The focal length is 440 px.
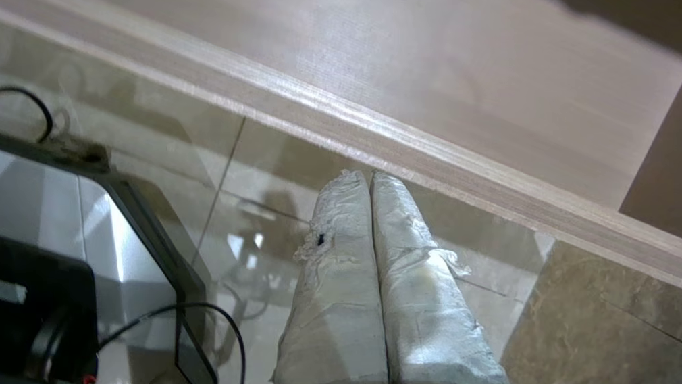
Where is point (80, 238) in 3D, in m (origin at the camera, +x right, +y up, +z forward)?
(-0.271, -0.048, 0.443)

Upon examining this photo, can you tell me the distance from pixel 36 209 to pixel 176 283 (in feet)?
0.523

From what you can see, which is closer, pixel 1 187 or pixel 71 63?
pixel 1 187

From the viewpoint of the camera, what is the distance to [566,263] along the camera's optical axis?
72.6 centimetres

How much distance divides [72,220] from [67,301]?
88 mm

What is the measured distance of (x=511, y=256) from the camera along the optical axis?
737 millimetres

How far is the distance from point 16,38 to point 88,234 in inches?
13.27

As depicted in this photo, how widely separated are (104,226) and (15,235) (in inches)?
3.44

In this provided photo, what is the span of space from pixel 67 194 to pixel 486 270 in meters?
0.618

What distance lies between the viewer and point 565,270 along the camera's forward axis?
2.363ft

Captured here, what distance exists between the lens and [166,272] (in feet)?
1.529

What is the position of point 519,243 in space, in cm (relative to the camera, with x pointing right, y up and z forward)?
(29.8, -8.6, 72.9)

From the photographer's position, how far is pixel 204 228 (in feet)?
2.092

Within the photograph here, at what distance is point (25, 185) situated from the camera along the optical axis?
0.436 m

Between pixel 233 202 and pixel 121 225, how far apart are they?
0.635 ft

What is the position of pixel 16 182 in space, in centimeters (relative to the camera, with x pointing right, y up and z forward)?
(-33.2, 1.0, 43.4)

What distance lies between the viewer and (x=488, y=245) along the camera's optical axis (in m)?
0.731

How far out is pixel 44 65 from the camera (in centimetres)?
59.0

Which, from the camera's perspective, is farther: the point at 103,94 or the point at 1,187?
the point at 103,94

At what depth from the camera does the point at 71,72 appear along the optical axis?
23.47 inches
